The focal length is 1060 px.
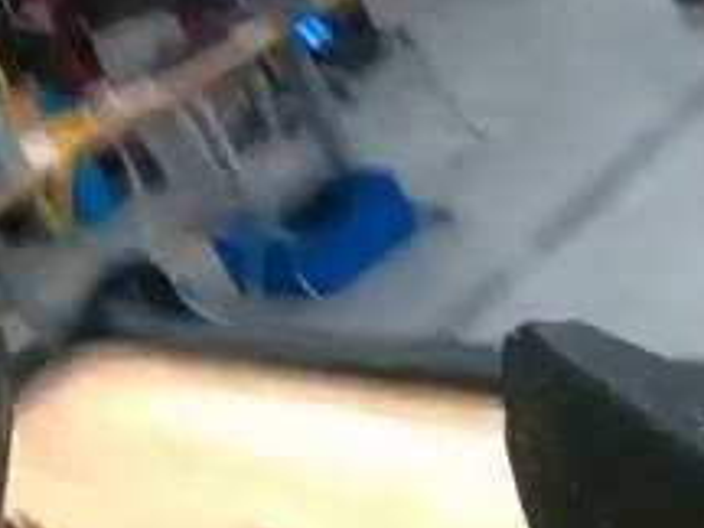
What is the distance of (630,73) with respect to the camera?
3708 millimetres

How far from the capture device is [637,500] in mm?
88

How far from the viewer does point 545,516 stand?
101mm

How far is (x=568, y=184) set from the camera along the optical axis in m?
3.080

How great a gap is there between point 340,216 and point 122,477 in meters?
2.555

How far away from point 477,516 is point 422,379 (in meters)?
0.120

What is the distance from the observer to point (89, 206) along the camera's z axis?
4.131 metres

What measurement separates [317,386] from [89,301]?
0.285 metres

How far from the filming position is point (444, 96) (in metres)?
4.467

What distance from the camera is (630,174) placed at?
116.97 inches

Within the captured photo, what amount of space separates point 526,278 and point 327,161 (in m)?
1.039

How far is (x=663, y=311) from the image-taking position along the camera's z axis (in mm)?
2286

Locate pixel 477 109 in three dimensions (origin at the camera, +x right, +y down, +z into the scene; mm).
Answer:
(451, -585, 4056)

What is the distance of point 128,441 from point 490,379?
24.6cm

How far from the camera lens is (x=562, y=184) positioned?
3090 mm

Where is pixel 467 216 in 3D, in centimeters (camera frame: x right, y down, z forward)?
(32.1, -14.4, 319.5)

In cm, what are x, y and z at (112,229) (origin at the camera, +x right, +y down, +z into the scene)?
(-94.7, -13.3, 408.5)
